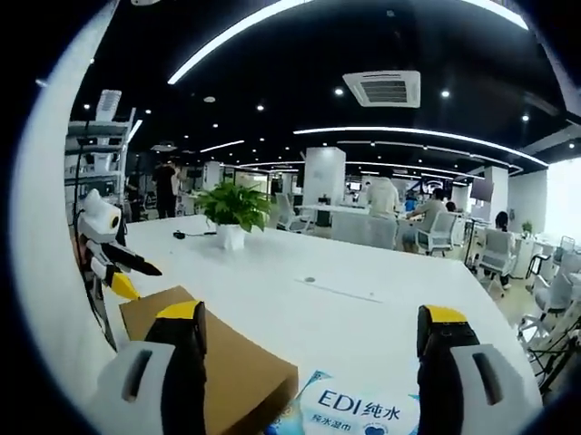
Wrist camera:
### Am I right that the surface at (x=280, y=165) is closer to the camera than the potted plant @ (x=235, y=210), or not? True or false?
False

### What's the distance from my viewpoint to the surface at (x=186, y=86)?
2.19 m from the camera.

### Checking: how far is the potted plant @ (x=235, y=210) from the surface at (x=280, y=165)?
Approximately 5.21 m.

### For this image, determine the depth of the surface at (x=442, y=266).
The camera is 0.75 m from the surface at (x=442, y=266).

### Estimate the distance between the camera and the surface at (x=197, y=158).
Looks like 5.33 m.

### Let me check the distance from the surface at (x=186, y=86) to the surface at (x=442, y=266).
Estimated: 3.98 m.

